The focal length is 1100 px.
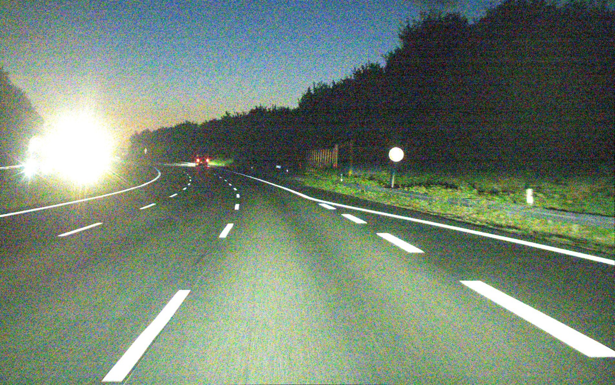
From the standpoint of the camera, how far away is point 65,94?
58.2m

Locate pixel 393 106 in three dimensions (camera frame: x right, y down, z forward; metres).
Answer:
(5.49, -5.08, 68.71)

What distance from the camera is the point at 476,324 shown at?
11018 mm

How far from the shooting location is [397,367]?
8.58 metres

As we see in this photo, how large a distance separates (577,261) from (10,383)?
490 inches

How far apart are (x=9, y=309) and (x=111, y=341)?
8.70 feet

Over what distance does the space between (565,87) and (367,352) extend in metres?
32.3

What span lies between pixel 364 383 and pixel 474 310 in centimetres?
443

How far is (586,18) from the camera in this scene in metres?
43.3

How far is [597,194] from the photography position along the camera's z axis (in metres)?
35.3

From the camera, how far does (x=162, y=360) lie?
28.5 ft

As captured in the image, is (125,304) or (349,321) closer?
(349,321)

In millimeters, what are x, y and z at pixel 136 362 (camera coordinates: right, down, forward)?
(-1336, 1366, 8703)

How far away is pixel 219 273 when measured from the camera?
642 inches

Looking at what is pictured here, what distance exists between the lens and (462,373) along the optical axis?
819cm

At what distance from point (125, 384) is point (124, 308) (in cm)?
445

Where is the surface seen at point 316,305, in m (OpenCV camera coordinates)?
(0.12, 1.31, 12.42)

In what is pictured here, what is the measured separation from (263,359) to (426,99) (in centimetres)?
5885

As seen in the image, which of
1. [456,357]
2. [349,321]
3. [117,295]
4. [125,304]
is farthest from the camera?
[117,295]

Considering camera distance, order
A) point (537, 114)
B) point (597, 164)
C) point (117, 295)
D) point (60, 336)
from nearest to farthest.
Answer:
point (60, 336), point (117, 295), point (597, 164), point (537, 114)

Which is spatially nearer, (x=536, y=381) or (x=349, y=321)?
(x=536, y=381)

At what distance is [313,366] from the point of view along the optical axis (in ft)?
27.8

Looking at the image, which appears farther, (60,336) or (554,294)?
(554,294)
